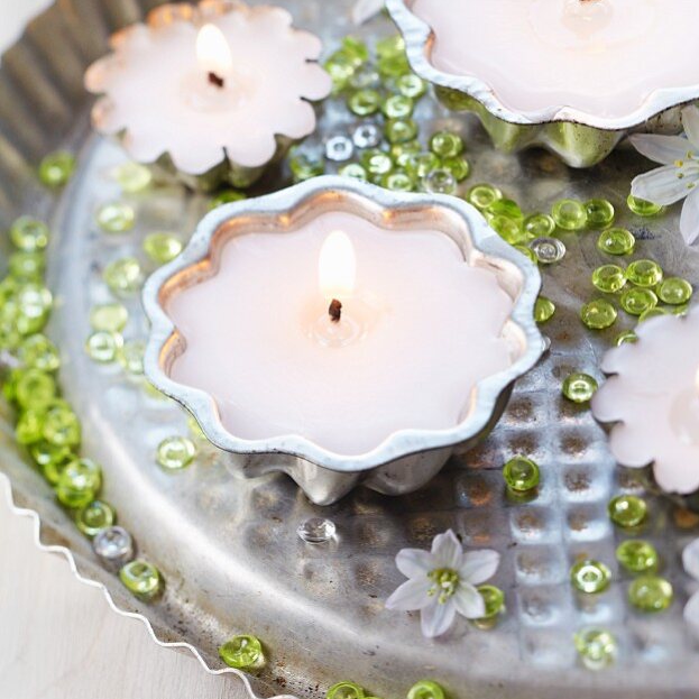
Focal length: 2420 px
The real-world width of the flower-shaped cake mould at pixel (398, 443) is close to 7.9 cm.
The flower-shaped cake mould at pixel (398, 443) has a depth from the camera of 47.1 cm.
